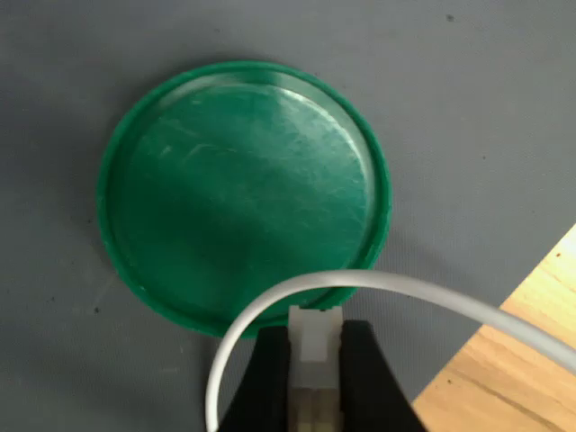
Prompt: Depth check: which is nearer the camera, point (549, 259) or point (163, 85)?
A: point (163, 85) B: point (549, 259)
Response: A

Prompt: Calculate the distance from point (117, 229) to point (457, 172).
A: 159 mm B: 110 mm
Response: B

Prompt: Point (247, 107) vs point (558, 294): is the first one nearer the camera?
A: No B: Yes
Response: B

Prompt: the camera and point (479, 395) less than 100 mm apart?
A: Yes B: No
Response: B

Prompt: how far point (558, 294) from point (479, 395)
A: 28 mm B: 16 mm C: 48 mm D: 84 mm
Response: C

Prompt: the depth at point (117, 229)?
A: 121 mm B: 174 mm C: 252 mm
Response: B

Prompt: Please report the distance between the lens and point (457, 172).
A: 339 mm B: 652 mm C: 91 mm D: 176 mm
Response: D

